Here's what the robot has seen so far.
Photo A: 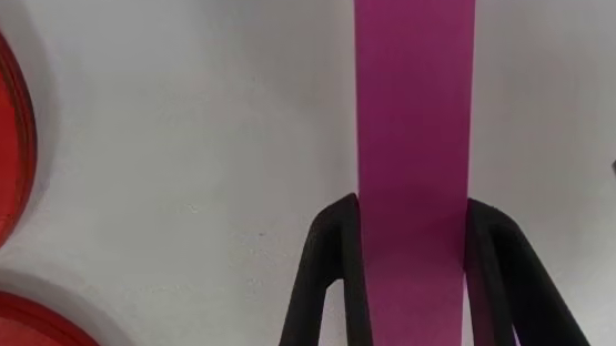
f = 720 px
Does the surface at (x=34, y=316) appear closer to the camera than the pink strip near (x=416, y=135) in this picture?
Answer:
no
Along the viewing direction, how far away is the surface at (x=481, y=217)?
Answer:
4.6 inches
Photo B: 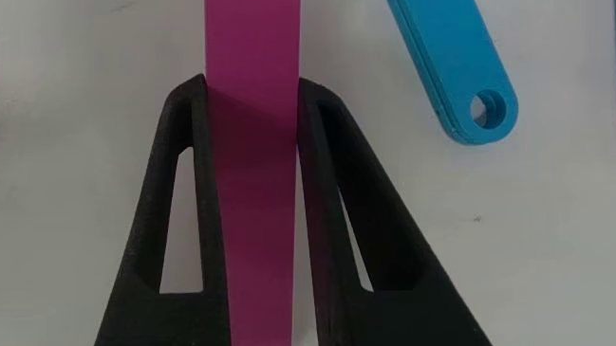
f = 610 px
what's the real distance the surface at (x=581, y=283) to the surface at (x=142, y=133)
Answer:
5.0 inches
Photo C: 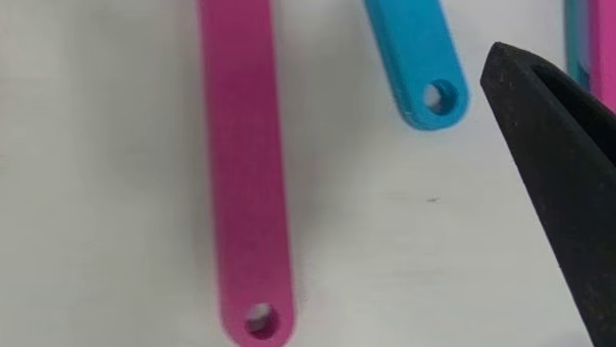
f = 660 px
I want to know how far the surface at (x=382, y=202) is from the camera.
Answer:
7.5 inches
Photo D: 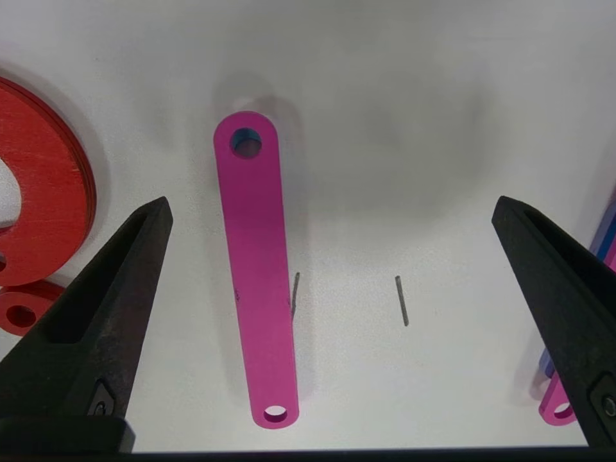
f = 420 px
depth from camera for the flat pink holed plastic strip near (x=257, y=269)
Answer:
5.7 inches
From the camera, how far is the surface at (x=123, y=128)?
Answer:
5.2 inches
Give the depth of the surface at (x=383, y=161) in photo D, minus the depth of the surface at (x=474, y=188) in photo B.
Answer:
-1.1 inches
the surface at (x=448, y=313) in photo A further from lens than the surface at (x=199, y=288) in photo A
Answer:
no
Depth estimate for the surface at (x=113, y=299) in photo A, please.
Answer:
5.9 inches
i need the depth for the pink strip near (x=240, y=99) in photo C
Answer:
6.5 inches
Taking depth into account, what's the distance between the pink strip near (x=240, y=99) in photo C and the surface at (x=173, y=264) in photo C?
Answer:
1.8 inches
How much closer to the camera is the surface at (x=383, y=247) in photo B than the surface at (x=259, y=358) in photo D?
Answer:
2.5 inches
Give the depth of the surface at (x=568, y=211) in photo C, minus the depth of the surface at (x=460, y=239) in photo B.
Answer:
-2.5 inches
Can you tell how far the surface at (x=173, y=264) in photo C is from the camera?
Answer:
6.6 inches
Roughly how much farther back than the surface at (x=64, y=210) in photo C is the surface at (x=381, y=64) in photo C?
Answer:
1.2 inches
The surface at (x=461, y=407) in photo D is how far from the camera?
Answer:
7.7 inches
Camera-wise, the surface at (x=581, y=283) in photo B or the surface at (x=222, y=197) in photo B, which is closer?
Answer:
the surface at (x=222, y=197) in photo B
